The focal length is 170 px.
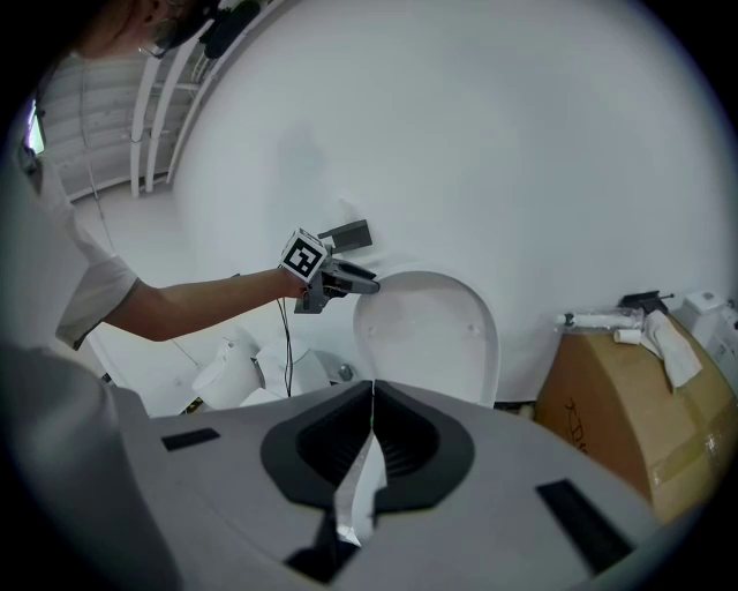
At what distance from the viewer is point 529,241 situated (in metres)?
0.426

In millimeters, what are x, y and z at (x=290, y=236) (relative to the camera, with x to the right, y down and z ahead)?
(-405, -293, 778)

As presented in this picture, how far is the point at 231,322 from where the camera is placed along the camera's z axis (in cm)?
162.0

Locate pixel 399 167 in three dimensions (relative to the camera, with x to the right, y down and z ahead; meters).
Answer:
(0.085, -0.412, 0.483)

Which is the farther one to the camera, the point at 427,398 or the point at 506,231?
the point at 506,231

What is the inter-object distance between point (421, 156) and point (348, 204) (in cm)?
30.3

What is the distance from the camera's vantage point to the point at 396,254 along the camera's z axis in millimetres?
631

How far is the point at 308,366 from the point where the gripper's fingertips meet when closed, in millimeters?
880

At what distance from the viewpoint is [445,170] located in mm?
437

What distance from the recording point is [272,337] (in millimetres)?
1343

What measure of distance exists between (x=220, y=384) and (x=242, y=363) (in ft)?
0.942

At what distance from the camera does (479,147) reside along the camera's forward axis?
366 mm

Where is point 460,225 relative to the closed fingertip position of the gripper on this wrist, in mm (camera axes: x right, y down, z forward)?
(285, -277, 392)

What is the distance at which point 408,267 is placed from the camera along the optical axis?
1.064 ft

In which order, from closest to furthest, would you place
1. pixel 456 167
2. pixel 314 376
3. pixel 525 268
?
pixel 456 167 < pixel 525 268 < pixel 314 376

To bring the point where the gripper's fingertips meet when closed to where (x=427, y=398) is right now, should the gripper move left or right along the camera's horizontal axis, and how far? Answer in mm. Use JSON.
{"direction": "right", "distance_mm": 35}

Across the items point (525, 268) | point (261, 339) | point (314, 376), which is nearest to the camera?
point (525, 268)

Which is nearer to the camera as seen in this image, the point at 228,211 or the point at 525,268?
the point at 525,268

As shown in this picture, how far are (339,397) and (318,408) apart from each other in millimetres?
15

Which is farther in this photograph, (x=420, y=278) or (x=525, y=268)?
(x=525, y=268)

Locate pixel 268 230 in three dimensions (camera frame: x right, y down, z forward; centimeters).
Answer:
(-56.0, -35.1, 81.6)

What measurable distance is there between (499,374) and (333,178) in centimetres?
111.5

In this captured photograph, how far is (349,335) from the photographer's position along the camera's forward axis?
0.934 metres

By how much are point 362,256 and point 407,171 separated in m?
0.352

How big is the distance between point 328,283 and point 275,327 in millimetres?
1175

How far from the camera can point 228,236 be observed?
98.2 centimetres

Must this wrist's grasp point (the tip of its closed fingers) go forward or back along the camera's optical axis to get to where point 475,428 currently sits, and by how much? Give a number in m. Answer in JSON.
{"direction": "back", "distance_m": 0.052}
